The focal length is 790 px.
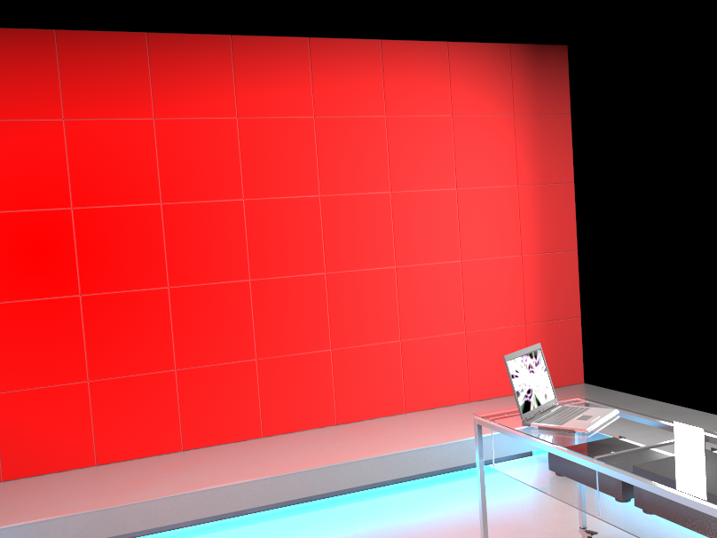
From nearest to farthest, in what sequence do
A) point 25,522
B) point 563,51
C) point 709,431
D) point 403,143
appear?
point 709,431
point 25,522
point 403,143
point 563,51

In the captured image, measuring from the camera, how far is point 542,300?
5.73 m

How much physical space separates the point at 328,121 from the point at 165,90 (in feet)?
3.39

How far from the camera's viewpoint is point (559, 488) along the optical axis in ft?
9.79

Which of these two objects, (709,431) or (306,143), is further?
(306,143)

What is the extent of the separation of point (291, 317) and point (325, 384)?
502 millimetres

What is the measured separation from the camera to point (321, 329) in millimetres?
5088

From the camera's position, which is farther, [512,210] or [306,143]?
[512,210]

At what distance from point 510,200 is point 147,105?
2.56 m

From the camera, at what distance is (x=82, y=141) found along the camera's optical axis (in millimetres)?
4518

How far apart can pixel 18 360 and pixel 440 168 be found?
2.91 meters

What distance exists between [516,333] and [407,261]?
40.1 inches

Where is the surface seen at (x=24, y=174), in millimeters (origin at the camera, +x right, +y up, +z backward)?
(-1859, 525, -4407)

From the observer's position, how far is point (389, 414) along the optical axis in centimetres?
528

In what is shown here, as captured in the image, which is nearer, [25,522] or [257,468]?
[25,522]

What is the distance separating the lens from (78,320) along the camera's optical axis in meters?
4.53

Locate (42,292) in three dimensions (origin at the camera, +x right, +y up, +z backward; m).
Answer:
(-1.78, -0.13, -4.45)

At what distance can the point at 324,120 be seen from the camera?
507cm

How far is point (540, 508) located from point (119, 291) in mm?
2658

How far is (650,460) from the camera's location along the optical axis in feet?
8.50

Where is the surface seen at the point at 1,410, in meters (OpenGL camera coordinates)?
(-1.99, -0.79, -4.38)

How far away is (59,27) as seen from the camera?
447cm

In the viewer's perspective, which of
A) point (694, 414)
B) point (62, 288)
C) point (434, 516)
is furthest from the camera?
point (694, 414)
